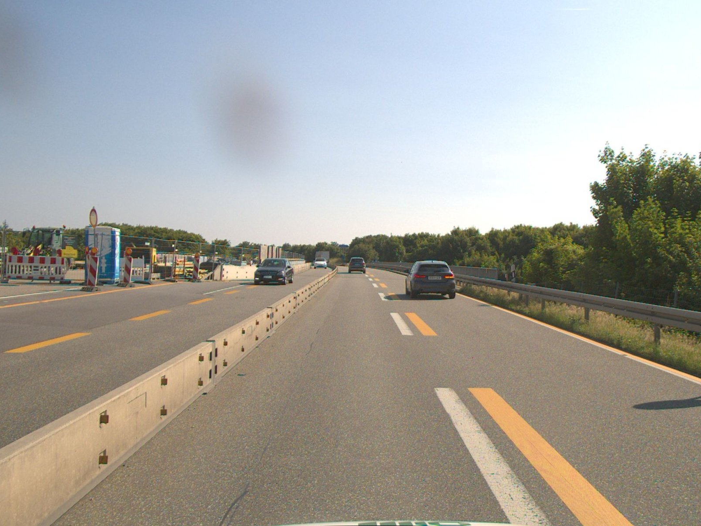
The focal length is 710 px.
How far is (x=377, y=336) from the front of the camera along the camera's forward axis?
14279mm

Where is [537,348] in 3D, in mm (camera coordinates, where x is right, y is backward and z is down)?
(3361, -12572, 1458)

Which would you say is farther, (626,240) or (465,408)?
(626,240)

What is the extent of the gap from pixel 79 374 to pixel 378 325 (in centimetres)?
839

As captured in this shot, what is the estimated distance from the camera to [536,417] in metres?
6.95

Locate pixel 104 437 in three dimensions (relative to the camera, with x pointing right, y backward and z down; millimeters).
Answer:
(-1634, -4781, 1106)

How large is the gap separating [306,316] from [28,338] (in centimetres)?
740

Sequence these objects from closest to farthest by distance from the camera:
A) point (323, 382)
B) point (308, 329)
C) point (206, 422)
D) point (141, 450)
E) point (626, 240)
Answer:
point (141, 450), point (206, 422), point (323, 382), point (308, 329), point (626, 240)

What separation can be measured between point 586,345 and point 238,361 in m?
6.63

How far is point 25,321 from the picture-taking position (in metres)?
15.7

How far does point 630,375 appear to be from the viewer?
9612 millimetres

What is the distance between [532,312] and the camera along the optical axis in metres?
20.0

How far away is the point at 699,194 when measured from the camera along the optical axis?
2663 cm

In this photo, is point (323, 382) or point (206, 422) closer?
point (206, 422)

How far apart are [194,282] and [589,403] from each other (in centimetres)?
3156

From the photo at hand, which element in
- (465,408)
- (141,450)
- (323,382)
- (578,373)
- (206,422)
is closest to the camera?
(141,450)

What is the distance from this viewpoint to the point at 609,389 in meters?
8.65

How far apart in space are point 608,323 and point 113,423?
13.1m

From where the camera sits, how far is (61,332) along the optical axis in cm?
1438

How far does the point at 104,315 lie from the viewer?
1799 centimetres

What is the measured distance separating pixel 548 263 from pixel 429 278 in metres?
12.5

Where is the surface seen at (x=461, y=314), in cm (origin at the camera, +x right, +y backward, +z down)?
(315, -2003, 139)

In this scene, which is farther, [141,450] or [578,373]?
[578,373]
